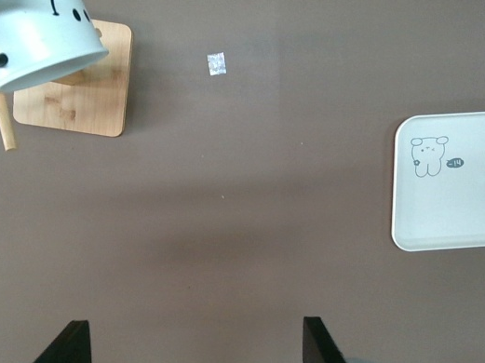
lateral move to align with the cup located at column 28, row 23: 12.5 cm left
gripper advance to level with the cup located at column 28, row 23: 10.1 cm
